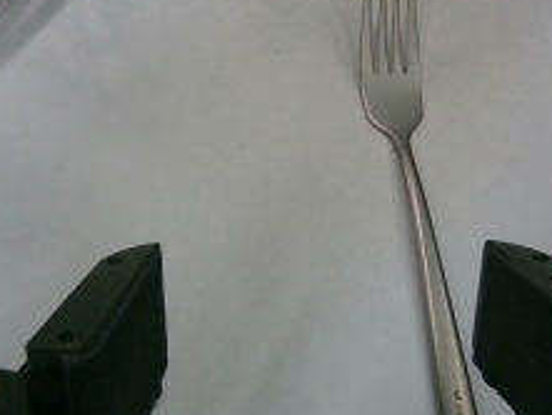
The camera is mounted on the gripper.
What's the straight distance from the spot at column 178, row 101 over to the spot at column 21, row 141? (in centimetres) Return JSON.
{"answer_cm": 5.8}
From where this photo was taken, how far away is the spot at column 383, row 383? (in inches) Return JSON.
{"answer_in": 6.8}
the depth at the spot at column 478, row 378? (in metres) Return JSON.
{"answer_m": 0.175}
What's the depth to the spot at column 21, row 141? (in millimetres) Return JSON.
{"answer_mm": 198}
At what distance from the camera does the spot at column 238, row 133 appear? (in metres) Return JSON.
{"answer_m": 0.204}
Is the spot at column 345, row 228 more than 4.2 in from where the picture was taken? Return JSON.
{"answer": true}
